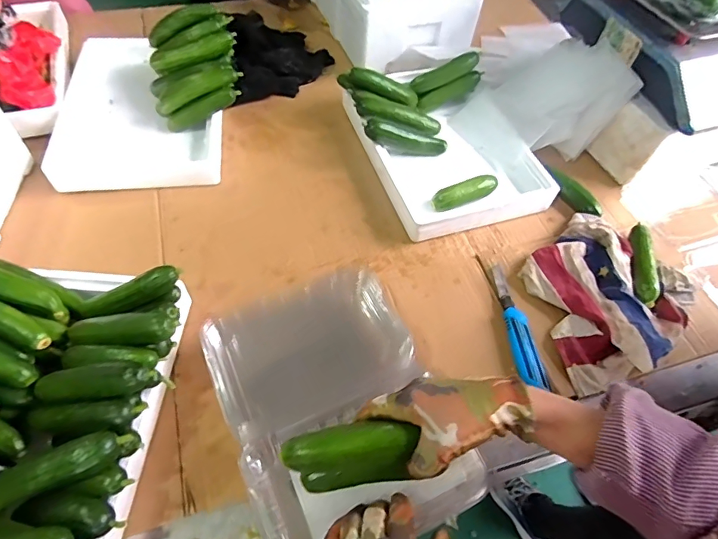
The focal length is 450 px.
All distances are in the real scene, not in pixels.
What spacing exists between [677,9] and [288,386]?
80.5 cm

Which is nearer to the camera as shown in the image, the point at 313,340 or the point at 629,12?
the point at 313,340

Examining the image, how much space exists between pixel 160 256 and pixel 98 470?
0.317 m

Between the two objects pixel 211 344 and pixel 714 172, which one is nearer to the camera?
pixel 211 344

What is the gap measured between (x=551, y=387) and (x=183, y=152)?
2.175 ft

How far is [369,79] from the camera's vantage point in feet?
2.534

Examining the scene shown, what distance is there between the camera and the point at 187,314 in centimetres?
59.3

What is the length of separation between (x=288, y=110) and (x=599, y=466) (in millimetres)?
759

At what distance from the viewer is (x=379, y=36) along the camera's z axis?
848 millimetres

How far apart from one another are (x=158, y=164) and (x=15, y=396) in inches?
15.99

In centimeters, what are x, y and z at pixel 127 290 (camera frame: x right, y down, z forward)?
(-26.4, 2.4, 52.0)

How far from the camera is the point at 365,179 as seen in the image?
77.4 cm

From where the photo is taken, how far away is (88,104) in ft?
2.577

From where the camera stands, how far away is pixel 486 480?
1.504ft

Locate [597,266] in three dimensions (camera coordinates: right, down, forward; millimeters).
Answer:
(342, -5, 652)

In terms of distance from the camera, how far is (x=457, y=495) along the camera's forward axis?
17.45 inches

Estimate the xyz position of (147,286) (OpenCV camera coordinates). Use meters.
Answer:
(-0.240, 0.019, 0.516)

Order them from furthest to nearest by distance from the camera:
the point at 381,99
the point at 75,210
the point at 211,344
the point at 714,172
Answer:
the point at 714,172 → the point at 381,99 → the point at 75,210 → the point at 211,344

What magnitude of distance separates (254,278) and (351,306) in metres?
0.152

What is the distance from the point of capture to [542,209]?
76.4cm

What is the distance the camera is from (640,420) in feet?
1.085

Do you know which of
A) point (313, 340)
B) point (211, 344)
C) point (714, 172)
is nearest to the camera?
point (211, 344)

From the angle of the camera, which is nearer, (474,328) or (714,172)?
(474,328)
